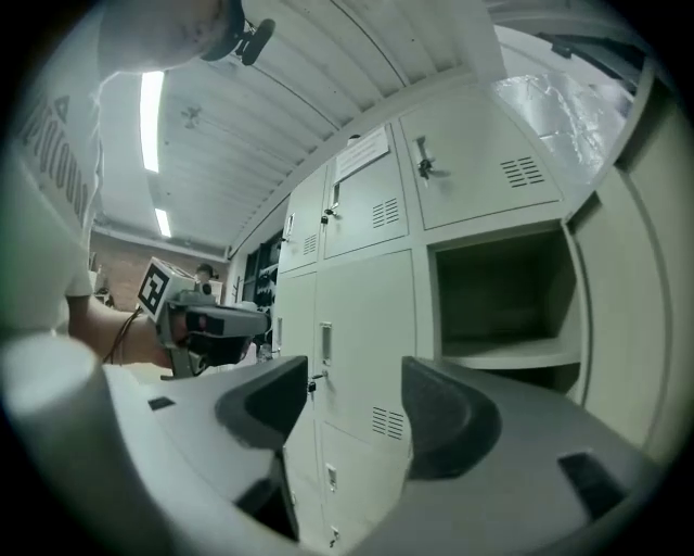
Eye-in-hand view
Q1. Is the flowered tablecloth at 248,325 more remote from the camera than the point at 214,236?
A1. Flowered tablecloth not found

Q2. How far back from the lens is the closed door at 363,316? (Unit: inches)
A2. Approx. 13.7 inches

